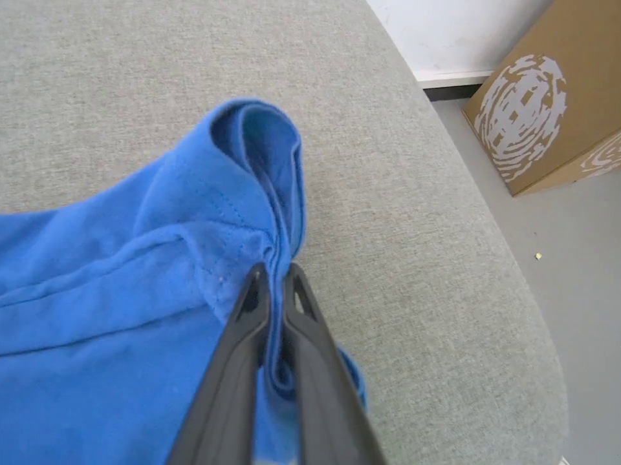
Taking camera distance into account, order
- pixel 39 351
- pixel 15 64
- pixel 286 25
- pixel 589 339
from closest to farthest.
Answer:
pixel 39 351, pixel 15 64, pixel 286 25, pixel 589 339

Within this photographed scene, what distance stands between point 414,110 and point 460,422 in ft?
0.673

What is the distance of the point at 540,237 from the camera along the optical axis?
26.73 inches

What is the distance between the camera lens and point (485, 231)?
0.711 ft

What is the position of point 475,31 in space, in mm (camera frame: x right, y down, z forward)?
(318, -388, 634)

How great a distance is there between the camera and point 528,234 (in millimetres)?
677

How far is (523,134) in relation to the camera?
0.657 meters

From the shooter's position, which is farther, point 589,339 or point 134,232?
point 589,339

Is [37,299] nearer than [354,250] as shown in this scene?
Yes

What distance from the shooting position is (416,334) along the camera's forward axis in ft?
0.574

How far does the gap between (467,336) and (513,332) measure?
1.28 inches

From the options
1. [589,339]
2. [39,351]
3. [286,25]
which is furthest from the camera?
[589,339]

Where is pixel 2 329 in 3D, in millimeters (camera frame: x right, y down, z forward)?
(-122, 39, 111)

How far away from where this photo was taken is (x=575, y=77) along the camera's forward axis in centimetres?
54.9

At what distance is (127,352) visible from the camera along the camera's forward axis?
0.123m

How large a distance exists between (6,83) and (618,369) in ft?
3.024

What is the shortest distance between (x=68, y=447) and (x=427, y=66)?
2.585 ft

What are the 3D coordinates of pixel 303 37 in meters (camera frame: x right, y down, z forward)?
(-0.005, -0.152, 0.246)

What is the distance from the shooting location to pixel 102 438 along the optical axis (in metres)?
0.113

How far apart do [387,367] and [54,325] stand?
15.2cm

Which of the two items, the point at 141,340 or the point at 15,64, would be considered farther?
the point at 15,64

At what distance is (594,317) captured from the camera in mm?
635

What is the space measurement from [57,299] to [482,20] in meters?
0.776
